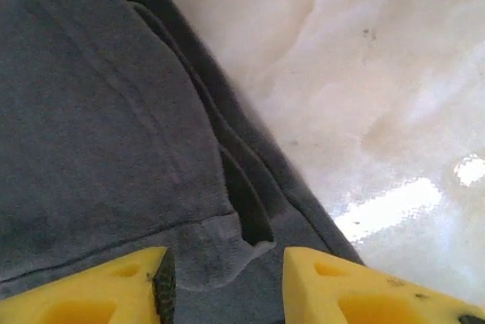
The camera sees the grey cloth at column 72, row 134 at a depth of 6 inches.
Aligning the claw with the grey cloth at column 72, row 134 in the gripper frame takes 2 inches to the left and 0 inches up.
